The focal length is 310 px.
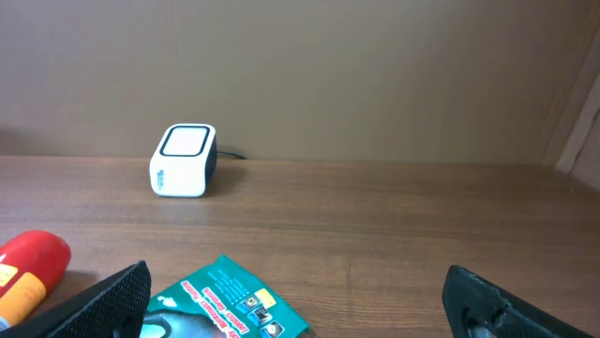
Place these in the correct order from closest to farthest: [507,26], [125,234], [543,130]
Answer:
[125,234] → [507,26] → [543,130]

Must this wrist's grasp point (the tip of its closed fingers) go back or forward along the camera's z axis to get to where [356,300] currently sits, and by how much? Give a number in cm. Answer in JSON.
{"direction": "forward", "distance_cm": 22.1}

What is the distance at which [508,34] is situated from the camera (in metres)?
0.536

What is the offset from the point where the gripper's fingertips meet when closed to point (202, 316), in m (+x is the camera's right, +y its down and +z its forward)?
(-0.085, 0.099, 0.177)

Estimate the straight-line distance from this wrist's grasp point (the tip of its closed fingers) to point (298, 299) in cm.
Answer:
24.4

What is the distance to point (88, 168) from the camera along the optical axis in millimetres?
589

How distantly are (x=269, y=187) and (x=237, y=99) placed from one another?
18.8 cm

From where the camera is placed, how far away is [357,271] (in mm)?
353

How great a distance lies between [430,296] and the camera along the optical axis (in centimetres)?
32.2

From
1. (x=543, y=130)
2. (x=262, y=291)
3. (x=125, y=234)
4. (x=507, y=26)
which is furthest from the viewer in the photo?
(x=543, y=130)

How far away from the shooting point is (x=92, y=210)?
459 millimetres

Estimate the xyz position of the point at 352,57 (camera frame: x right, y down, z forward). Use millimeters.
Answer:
(102, -201, 556)

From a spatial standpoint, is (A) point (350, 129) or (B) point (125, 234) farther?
(A) point (350, 129)

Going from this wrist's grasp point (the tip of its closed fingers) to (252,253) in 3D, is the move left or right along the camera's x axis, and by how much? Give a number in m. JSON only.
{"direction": "left", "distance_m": 0.055}

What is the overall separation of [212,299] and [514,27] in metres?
0.643

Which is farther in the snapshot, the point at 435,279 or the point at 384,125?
the point at 384,125

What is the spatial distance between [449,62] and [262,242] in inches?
18.34

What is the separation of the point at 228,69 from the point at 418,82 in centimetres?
35.9

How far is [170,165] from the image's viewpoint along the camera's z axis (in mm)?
479

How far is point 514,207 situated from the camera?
0.484 metres

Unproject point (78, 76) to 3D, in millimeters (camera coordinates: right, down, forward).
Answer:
(-417, -174, 574)

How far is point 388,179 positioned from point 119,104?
54.2 centimetres

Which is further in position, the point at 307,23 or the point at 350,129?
the point at 350,129

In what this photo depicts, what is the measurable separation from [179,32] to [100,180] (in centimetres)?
30.2

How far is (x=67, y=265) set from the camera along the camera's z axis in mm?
331

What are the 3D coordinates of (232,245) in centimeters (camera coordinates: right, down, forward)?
(-8.4, 10.0, 39.1)

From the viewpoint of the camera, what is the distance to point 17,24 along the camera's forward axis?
0.537m
